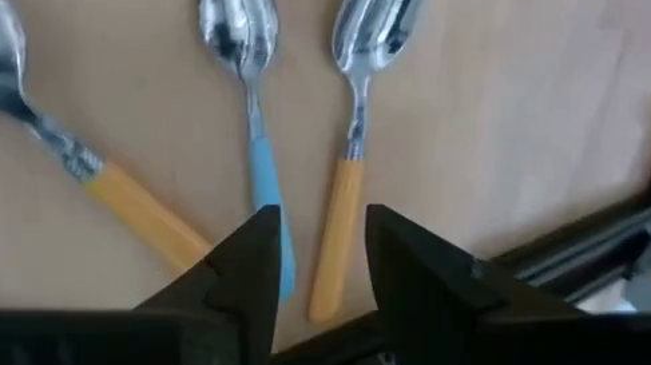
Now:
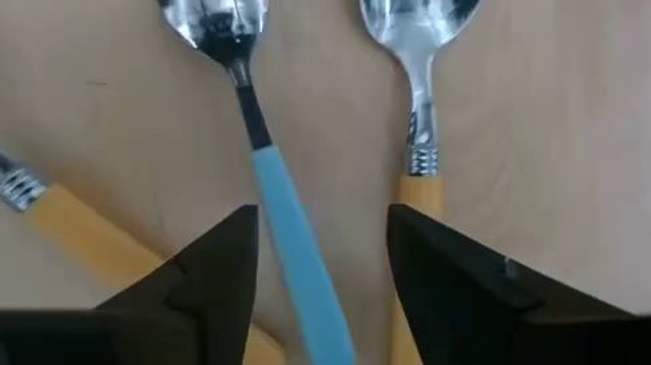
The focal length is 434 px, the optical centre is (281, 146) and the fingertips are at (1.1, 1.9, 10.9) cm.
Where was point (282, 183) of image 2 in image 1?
[268, 164]
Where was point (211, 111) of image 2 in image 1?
[221, 105]
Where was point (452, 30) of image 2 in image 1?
[385, 59]
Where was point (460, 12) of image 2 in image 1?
[392, 50]
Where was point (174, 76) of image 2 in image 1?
[198, 76]
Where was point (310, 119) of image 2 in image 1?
[287, 115]
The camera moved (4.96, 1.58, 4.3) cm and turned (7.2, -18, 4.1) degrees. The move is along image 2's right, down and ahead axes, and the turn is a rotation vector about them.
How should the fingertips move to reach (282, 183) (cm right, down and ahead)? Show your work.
Match in image 1: (268, 164)
Lens distortion: small
Without the rotation = (268, 164) rotated by (-7.2, 18, -4.1) degrees = (412, 217)
Parallax in x = 412 - 282 = 130 px
Pixels from centre = 412 - 281 = 131 px
Depth = (focal length * move right - pixels from centre * move ahead) / parallax = (434 * 4.96 - 131 * 4.3) / 130 = (2152.64 - 563.3) / 130 = 1589.34 / 130 = 12.2 cm
Right of the camera = (x - centre x) * depth / focal length = (282 - 281) * 12.2 / 434 = 0.0 cm
Down from the camera = (y - centre y) * depth / focal length = (183 - 146) * 12.2 / 434 = 1.0 cm
Offset = (right, down, depth) - fingertips = (0.0, 1.0, 12.2) - (1.1, 1.9, 10.9) = (-1.1, -0.9, 1.3) cm
If I closed now, would that point be between the fingertips? maybe
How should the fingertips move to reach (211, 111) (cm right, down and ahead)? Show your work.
Match in image 1: (221, 105)
Lens distortion: small
Without the rotation = (221, 105) rotated by (-7.2, 18, -4.1) degrees = (358, 159)
Parallax in x = 358 - 211 = 147 px
Pixels from centre = 358 - 281 = 77 px
Depth = (focal length * move right - pixels from centre * move ahead) / parallax = (434 * 4.96 - 77 * 4.3) / 147 = (2152.64 - 331.1) / 147 = 1821.54 / 147 = 12.4 cm
Right of the camera = (x - centre x) * depth / focal length = (211 - 281) * 12.4 / 434 = -2.0 cm
Down from the camera = (y - centre y) * depth / focal length = (111 - 146) * 12.4 / 434 = -1.0 cm
Offset = (right, down, depth) - fingertips = (-2.0, -1.0, 12.4) - (1.1, 1.9, 10.9) = (-3.1, -2.9, 1.5) cm
If I closed now, would that point be between the fingertips? no
